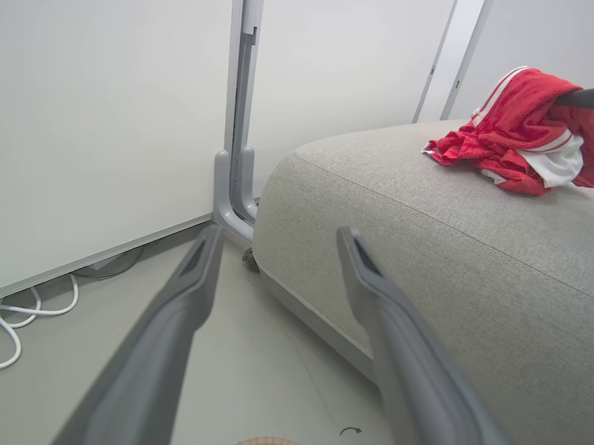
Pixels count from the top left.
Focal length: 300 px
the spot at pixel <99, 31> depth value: 16.2 inches.
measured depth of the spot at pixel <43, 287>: 22.4 inches.
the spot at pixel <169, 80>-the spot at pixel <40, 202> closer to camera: The spot at pixel <40, 202>.
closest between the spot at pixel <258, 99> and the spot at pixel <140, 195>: The spot at pixel <140, 195>.
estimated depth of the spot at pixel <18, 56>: 14.0 inches.
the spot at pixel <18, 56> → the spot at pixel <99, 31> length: 4.4 inches.
